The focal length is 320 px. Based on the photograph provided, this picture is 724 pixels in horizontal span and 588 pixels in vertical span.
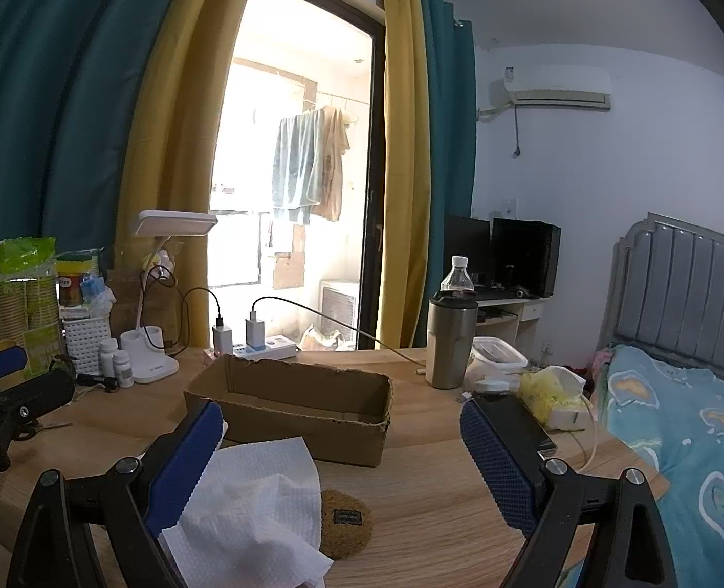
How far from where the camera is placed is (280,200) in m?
1.908

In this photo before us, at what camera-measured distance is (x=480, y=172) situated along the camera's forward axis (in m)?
2.162

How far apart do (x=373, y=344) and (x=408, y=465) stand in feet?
3.975

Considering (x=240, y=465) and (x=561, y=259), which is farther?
(x=561, y=259)

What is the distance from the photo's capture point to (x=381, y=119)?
4.351ft

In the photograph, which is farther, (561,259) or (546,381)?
(561,259)

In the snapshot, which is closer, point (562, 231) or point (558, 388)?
point (558, 388)

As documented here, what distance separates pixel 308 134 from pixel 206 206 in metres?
1.311

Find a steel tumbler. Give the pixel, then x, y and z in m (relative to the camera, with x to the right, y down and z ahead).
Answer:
[450,342], at (0.150, 0.080, 0.516)

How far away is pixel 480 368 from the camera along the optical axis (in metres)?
0.538

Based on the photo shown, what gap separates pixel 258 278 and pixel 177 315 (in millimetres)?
1716

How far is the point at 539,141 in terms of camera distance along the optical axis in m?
1.822

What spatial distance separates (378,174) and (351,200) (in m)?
0.453

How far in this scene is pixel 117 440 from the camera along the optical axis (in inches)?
11.42

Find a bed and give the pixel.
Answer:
(683, 436)

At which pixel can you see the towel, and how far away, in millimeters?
(248,513), 190 millimeters

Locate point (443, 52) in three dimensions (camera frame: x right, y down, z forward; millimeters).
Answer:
(475, -1346, 1337)

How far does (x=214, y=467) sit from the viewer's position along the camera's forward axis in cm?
25.4

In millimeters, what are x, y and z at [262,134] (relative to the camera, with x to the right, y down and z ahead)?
(-662, -1110, 1909)

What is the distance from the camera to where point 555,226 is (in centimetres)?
165.7
